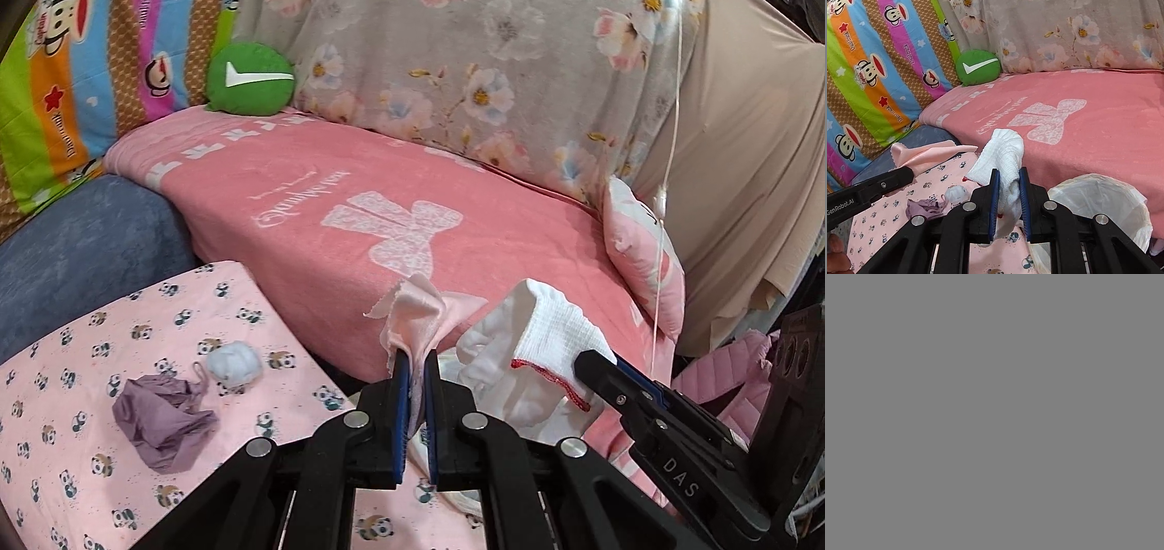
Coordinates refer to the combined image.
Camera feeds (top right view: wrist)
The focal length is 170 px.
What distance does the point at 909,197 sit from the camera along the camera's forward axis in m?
0.485

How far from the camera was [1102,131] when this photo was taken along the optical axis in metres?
0.382

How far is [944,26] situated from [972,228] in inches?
53.06

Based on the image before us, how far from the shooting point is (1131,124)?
349 mm

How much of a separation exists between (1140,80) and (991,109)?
2.309 ft

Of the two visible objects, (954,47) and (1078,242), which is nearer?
(1078,242)

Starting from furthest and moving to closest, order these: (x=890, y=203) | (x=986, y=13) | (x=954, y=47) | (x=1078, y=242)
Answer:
(x=954, y=47)
(x=986, y=13)
(x=890, y=203)
(x=1078, y=242)

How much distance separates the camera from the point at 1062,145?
402 millimetres

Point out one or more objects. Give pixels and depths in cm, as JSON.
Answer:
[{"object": "pink towel blanket", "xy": [1103, 125], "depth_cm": 40.0}]

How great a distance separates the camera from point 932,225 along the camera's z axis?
0.228 ft

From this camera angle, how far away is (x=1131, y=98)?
16.87 inches

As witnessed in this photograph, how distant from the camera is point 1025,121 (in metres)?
0.552

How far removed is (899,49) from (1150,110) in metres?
1.282

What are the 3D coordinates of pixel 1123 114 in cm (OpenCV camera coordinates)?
(38.4, -6.9, 39.5)

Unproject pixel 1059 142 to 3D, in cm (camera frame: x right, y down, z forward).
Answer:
(16.7, 1.3, 41.6)

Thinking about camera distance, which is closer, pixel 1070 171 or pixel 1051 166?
pixel 1070 171

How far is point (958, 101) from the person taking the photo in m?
1.006

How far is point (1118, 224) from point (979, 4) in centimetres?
133.0
